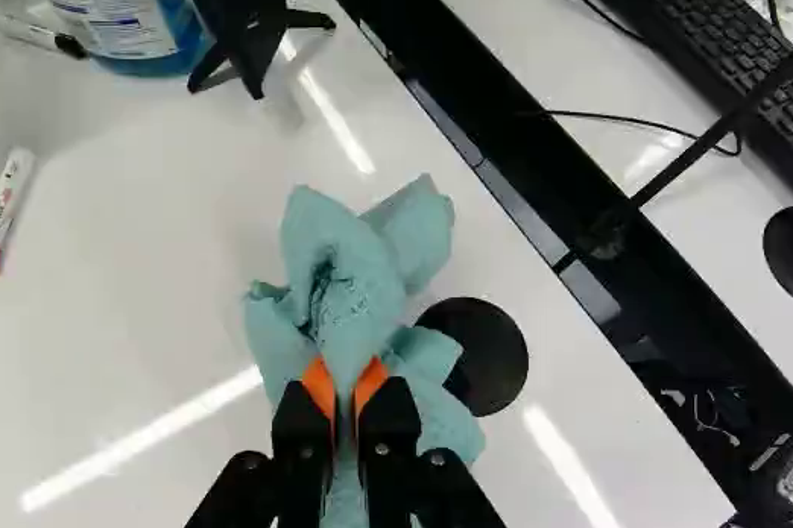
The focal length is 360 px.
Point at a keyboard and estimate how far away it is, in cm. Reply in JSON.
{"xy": [696, 34], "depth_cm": 30.0}
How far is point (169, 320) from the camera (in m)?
0.29
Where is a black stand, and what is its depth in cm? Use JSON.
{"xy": [246, 2], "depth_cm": 23.8}
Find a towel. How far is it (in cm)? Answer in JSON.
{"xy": [357, 299], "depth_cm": 15.3}
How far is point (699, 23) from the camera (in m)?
0.30
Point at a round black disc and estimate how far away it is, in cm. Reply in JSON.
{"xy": [483, 354], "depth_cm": 27.3}
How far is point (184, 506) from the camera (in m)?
0.26
